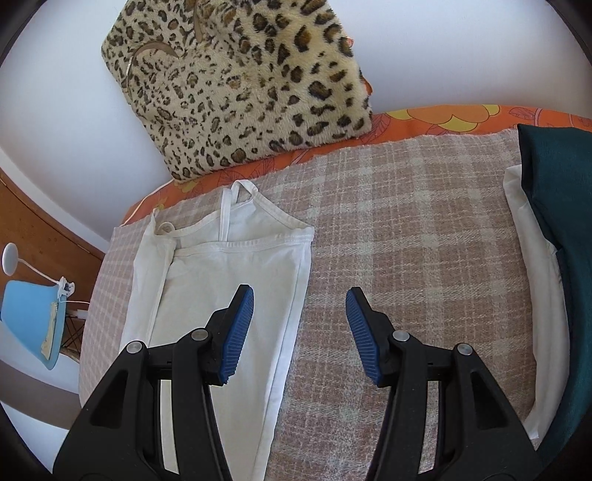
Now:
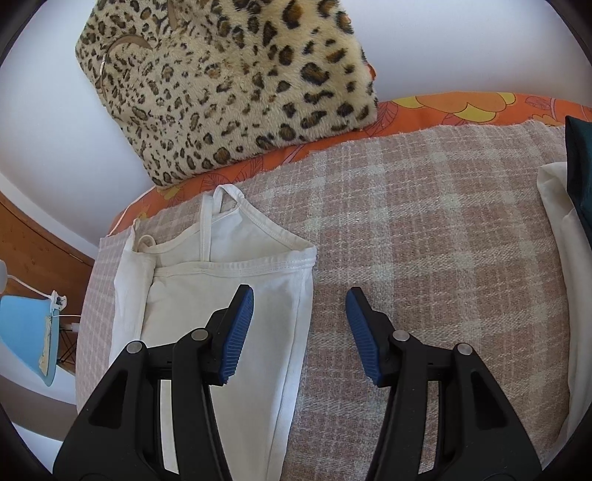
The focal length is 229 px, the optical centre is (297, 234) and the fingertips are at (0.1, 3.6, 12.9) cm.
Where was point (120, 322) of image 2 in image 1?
[138, 299]
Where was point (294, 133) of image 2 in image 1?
[301, 139]
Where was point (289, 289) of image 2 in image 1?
[292, 257]
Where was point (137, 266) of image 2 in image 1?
[157, 248]
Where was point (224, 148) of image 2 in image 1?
[241, 149]
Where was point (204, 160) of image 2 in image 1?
[222, 158]
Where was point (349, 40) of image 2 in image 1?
[349, 63]
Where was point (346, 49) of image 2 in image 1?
[346, 70]
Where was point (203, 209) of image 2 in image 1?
[223, 200]
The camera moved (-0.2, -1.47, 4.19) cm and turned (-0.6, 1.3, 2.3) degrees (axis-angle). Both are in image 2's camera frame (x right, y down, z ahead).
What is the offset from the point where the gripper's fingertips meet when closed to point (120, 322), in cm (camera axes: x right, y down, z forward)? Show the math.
Same point in image 1: (138, 299)
Lens distortion: too large to triangulate
Depth by eye ≈ 20.6 cm
Right of the camera ≈ -22.0 cm
Down from the camera ≈ 11.1 cm
From the fingertips = (right, down, depth) − fingertips = (-22.0, 11.1, 20.6) − (0.1, 3.6, 12.9) = (-22.1, 7.5, 7.7) cm
Would the fingertips close on that exact spot? no
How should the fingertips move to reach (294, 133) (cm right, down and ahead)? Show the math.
Same point in image 1: (301, 139)
Lens distortion: small
Without the rotation = (301, 139) rotated by (0.6, -1.3, -2.3) degrees = (292, 136)
Parallax in y = 136 − 133 = 3 px, too small to triangulate
Depth by eye ≈ 20.4 cm
Right of the camera ≈ -0.2 cm
Down from the camera ≈ -9.7 cm
From the fingertips = (right, down, depth) − fingertips = (-0.2, -9.7, 20.4) − (0.1, 3.6, 12.9) = (-0.3, -13.3, 7.5) cm
Would the fingertips close on that exact spot? no
